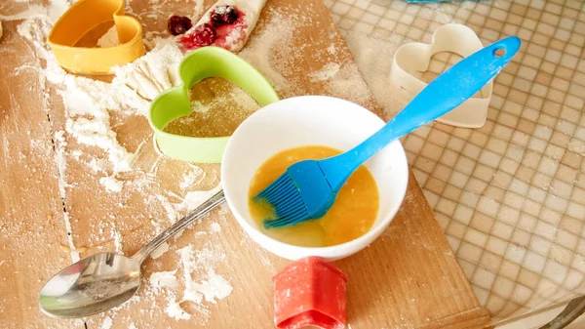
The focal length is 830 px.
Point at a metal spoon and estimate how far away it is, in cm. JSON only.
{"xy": [107, 274], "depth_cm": 52.8}
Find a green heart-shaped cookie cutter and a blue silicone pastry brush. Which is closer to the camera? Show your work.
Green heart-shaped cookie cutter: at (182, 103), depth ≈ 60.0 cm
Blue silicone pastry brush: at (423, 108), depth ≈ 49.4 cm
Compare the depths: 49.4 < 60.0
Closer: blue silicone pastry brush
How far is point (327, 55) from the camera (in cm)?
64.9
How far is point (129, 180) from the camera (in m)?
0.577
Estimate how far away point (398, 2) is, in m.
0.727
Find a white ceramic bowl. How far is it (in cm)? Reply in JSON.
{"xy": [309, 133], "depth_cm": 57.6}
